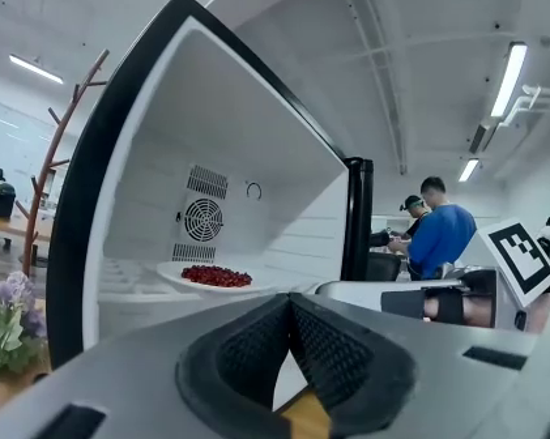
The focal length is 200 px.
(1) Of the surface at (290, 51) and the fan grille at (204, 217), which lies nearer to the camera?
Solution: the fan grille at (204, 217)
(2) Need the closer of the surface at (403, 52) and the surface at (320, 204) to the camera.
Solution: The surface at (320, 204) is closest.
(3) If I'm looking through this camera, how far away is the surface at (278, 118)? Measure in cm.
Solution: Close to 24.3 centimeters.
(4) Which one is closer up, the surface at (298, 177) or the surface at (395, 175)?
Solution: The surface at (298, 177) is in front.
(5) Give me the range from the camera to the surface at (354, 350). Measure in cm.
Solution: Maybe 6.5 centimeters.
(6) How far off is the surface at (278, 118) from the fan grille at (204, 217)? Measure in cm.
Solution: Just about 22.1 centimeters.
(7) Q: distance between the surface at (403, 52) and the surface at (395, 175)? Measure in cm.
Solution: About 383.1 centimeters apart.
